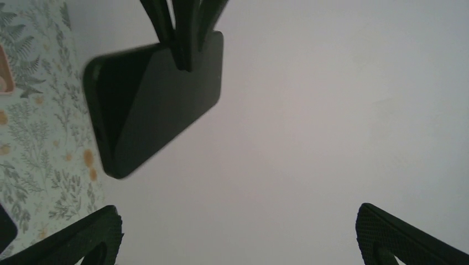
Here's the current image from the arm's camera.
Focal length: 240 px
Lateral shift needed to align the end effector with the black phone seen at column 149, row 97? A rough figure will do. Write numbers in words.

Left fifty-four millimetres

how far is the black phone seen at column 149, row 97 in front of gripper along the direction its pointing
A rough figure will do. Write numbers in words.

Sixty-one millimetres

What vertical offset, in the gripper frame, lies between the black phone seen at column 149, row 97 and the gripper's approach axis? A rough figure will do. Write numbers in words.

Up thirty-two millimetres

